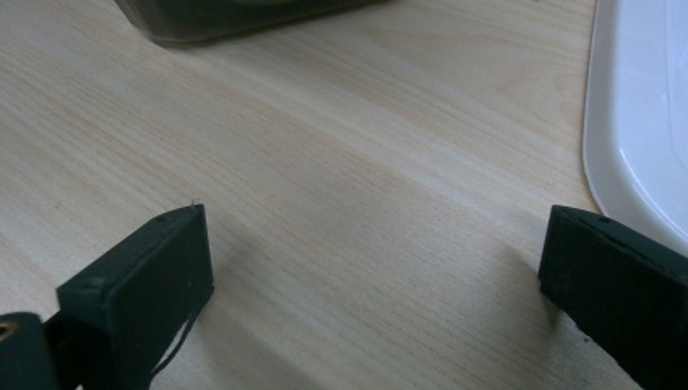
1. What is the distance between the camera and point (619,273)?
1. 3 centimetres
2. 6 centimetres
2. 6 centimetres
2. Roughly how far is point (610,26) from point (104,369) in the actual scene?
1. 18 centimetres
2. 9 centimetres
1. 18 centimetres
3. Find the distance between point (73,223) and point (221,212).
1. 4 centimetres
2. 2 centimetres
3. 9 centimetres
1. 4 centimetres
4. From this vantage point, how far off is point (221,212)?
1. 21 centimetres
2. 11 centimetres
2. 11 centimetres
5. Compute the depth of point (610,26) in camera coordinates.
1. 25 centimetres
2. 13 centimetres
2. 13 centimetres
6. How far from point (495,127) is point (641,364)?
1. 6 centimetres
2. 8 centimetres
2. 8 centimetres
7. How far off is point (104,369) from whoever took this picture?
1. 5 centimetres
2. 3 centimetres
1. 5 centimetres
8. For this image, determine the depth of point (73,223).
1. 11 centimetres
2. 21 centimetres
1. 11 centimetres
